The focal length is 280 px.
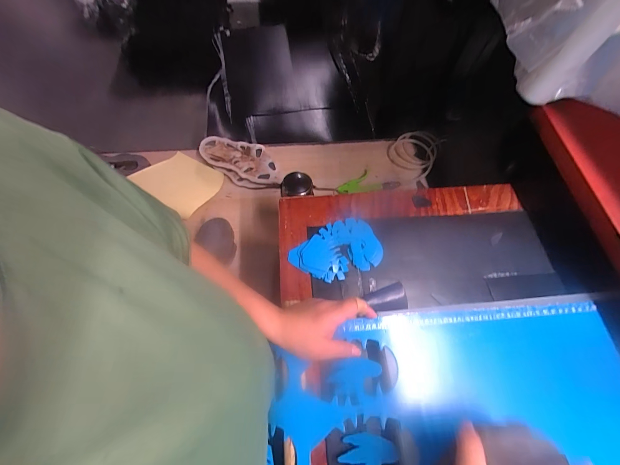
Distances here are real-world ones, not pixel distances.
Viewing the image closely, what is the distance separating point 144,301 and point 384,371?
306 millimetres

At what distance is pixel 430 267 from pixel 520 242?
0.570ft

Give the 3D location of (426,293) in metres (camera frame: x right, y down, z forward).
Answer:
(0.185, 0.097, 0.446)

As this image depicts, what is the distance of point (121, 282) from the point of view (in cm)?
18.6

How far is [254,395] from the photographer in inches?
11.12

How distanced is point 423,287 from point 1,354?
45.8cm

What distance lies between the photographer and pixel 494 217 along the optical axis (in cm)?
52.3

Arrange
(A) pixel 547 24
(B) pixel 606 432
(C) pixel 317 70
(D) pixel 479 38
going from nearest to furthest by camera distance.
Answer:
(A) pixel 547 24, (B) pixel 606 432, (D) pixel 479 38, (C) pixel 317 70

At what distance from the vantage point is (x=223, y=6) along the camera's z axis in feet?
7.424

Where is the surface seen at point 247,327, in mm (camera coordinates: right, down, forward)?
(-66, 101, 299)

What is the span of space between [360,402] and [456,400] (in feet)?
0.395

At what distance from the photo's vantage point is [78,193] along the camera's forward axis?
19.4 cm

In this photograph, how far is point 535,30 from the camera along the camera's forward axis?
0.948 feet

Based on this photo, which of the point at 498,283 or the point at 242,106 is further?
the point at 242,106

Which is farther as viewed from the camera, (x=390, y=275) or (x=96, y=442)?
(x=390, y=275)

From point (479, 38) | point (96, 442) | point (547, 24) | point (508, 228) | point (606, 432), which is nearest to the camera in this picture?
point (96, 442)

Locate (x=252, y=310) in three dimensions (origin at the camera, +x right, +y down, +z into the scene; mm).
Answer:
(-73, 98, 355)

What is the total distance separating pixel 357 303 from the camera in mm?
368

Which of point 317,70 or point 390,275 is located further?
point 317,70

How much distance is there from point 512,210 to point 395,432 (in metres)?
0.439

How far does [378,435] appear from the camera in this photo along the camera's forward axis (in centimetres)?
35.2

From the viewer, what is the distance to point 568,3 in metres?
0.263

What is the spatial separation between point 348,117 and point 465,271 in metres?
1.017
